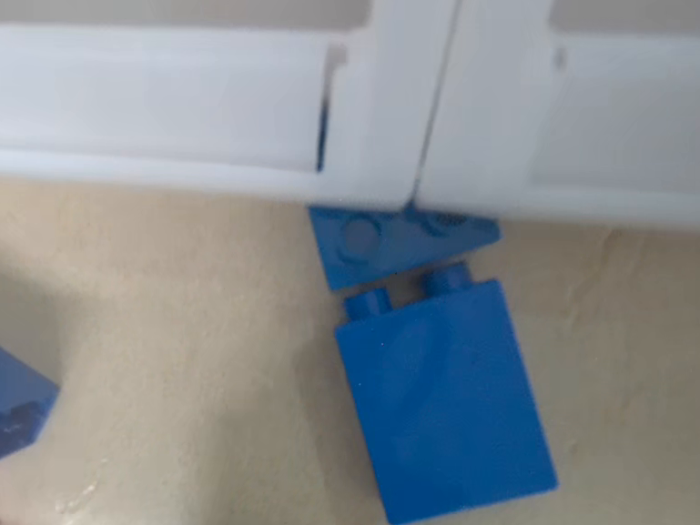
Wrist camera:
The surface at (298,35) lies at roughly 3.8in from the camera.
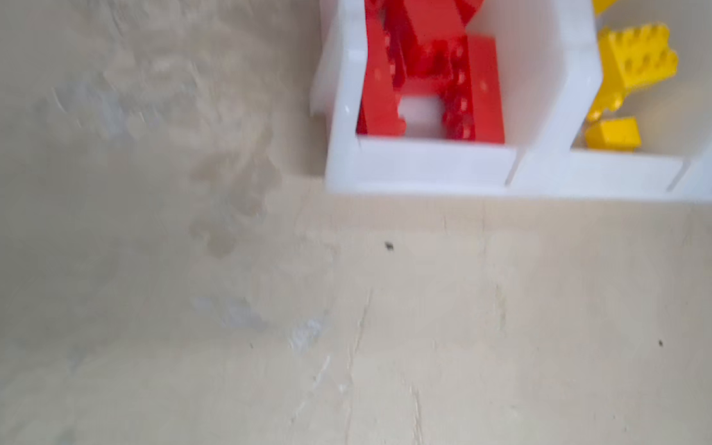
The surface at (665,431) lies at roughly 10.6in from the camera.
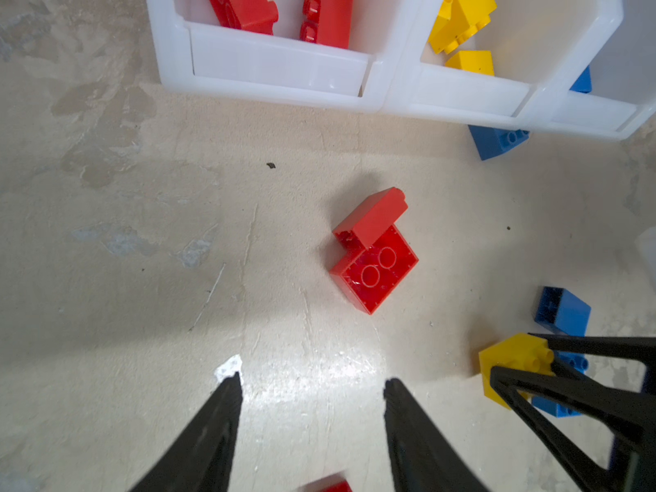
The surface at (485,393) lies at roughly 8.6in from the camera.
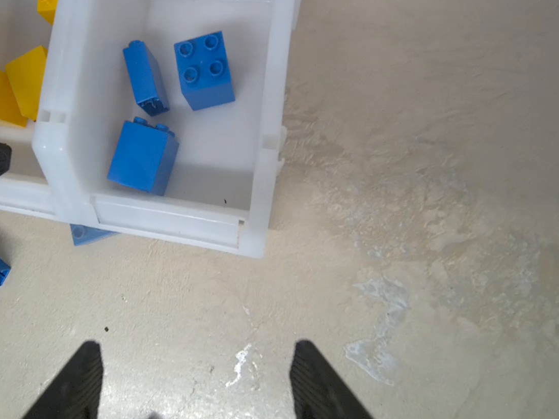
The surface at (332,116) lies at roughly 9.6in from the camera.
